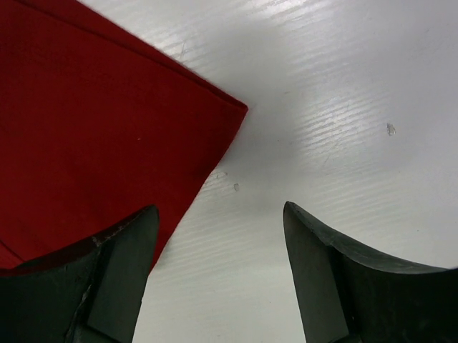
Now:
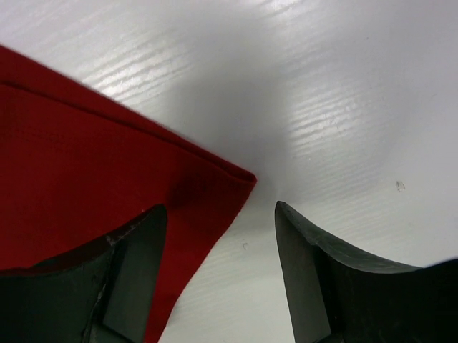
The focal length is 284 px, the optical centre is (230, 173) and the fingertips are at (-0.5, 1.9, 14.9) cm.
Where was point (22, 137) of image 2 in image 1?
[30, 57]
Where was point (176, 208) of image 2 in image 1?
[171, 138]
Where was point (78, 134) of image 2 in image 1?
[81, 56]
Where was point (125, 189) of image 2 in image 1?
[123, 115]
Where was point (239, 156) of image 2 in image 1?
[233, 85]
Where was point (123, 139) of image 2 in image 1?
[122, 62]
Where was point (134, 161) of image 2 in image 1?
[132, 85]
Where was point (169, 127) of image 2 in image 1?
[167, 53]
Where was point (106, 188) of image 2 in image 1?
[105, 114]
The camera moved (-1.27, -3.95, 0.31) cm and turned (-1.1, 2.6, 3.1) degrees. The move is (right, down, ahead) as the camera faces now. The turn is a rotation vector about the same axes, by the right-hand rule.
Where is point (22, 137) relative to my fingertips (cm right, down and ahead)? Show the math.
Same point in image 1: (30, 57)
Lens distortion: small
Corrected for the turn = (30, 57) rotated by (1.1, -2.6, -3.1) degrees = (2, 58)
Disparity in y = 58 - 137 = -79 px
Pixels from centre = 58 - 173 = -115 px
Depth = (focal length * move down - pixels from centre * move ahead) / disparity = (284 * (-3.95) - (-115) * 0.31) / (-79) = (-1121.8 - (-35.65)) / (-79) = -1086.15 / (-79) = 13.7 cm
Right of the camera: about -10.2 cm
Down from the camera: about -1.8 cm
Offset = (right, down, depth) - fingertips = (-10.2, -1.8, 13.7) - (-0.5, 1.9, 14.9) = (-9.7, -3.7, -1.2) cm
Would the fingertips close on that exact spot? no
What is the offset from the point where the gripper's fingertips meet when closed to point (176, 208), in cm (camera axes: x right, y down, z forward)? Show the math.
Same point in image 1: (171, 138)
Lens distortion: small
Corrected for the turn = (171, 138) rotated by (1.1, -2.6, -3.1) degrees = (155, 136)
Disparity in y = 136 - 208 = -72 px
Pixels from centre = 136 - 173 = -37 px
Depth = (focal length * move down - pixels from centre * move ahead) / disparity = (284 * (-3.95) - (-37) * 0.31) / (-72) = (-1121.8 - (-11.47)) / (-72) = -1110.33 / (-72) = 15.4 cm
Right of the camera = (x - centre x) * depth / focal length = (176 - 230) * 15.4 / 284 = -2.9 cm
Down from the camera = (y - centre y) * depth / focal length = (208 - 173) * 15.4 / 284 = 1.9 cm
Offset = (right, down, depth) - fingertips = (-2.9, 1.9, 15.4) - (-0.5, 1.9, 14.9) = (-2.4, 0.0, 0.5) cm
Would the fingertips close on that exact spot? maybe
